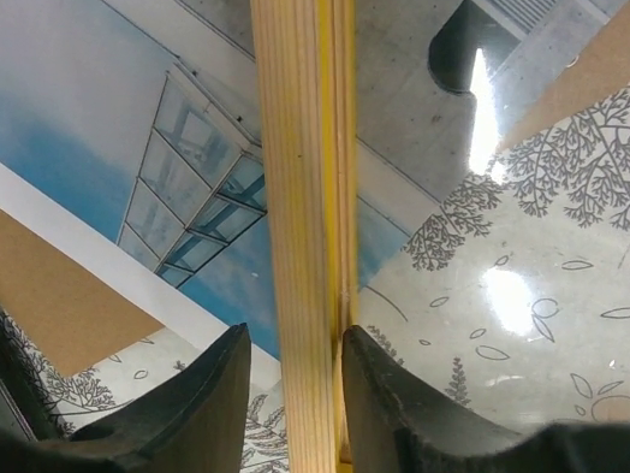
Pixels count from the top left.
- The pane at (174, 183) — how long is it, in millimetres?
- It's about 21 millimetres long.
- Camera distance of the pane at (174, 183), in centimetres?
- It's 15.1 centimetres away.
